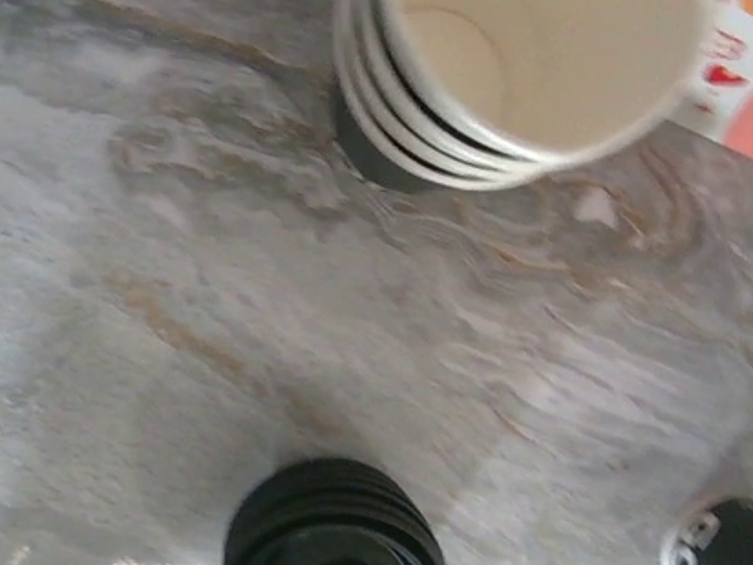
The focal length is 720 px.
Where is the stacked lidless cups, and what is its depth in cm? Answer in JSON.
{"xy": [525, 53], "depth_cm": 25.7}
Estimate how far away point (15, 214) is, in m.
0.304
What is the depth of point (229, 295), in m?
0.320
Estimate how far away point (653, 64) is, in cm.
18.7
